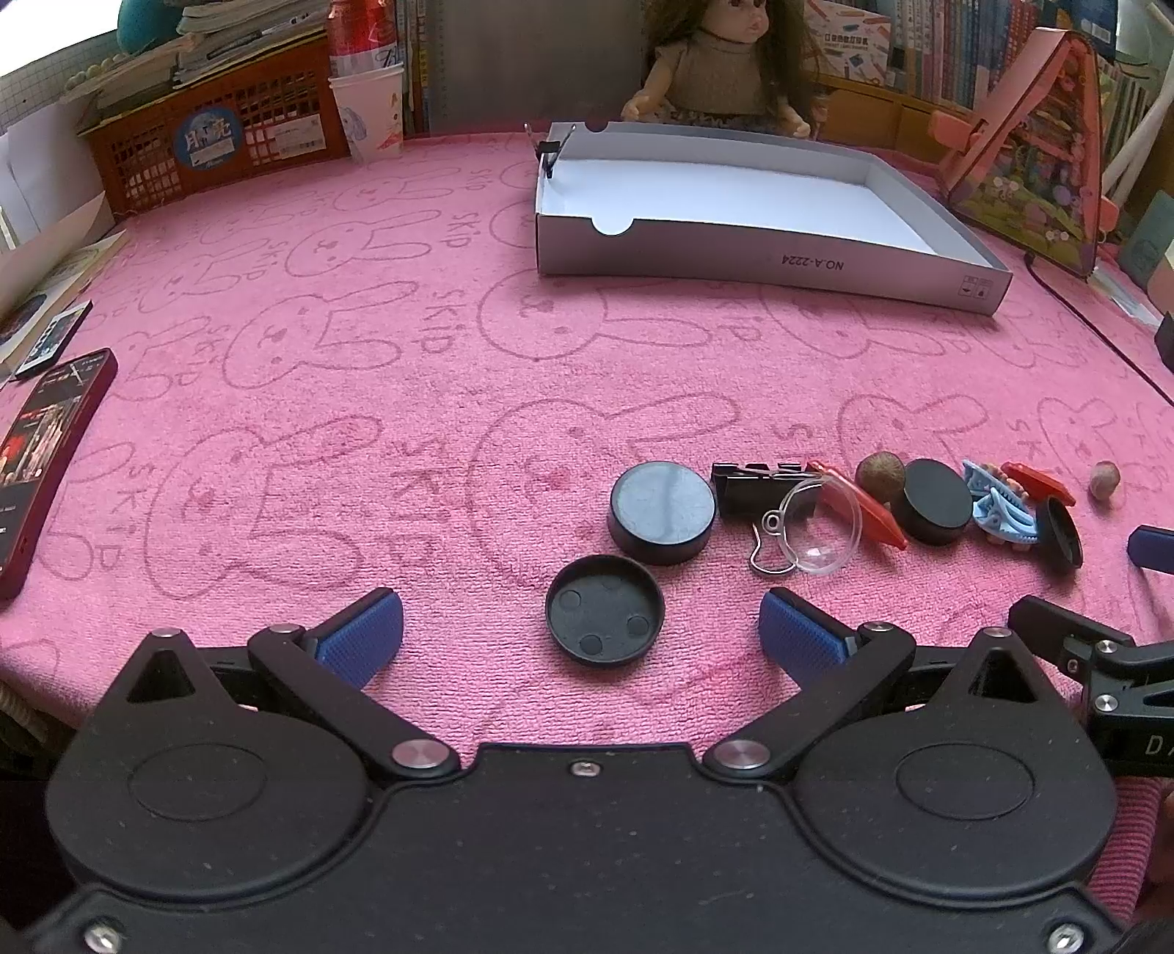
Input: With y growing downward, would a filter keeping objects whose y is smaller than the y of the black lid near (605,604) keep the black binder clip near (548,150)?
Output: yes
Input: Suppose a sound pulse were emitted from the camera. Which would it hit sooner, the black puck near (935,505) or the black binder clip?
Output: the black puck
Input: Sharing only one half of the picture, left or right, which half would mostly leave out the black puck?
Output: left
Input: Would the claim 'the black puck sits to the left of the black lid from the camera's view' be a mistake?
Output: yes
